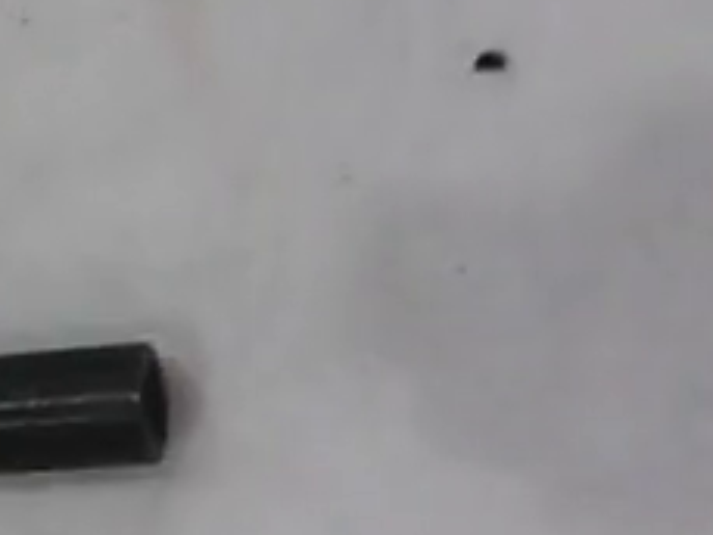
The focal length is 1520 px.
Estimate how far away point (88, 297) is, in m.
0.23
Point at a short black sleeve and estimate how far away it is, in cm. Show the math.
Location: (38, 415)
Opposite edges: (38, 351), (47, 469)
Size in the image = √((47 − 38)² + (469 − 351)²) = 118 px
True size ≈ 1.8 cm
Distance = focal length × true size ÷ size in the image = 1520 × 1.8 ÷ 118 = 23.2 cm
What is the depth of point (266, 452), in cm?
23.2
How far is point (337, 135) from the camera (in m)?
0.23
